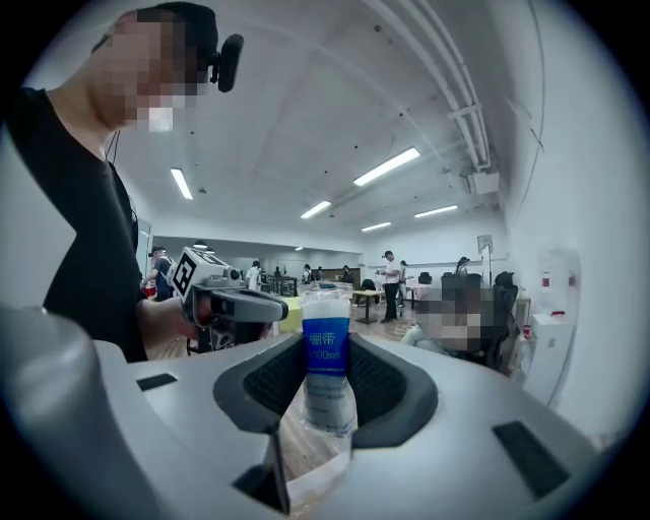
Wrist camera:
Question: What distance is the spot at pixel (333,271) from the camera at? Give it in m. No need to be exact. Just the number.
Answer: 6.21

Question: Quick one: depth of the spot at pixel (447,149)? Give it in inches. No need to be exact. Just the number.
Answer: 83

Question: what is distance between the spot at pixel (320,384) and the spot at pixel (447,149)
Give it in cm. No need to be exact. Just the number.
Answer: 381

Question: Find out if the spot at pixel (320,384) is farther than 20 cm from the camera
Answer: no

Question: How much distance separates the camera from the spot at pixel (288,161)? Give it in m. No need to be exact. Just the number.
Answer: 3.15

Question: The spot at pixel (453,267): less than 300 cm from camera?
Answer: no

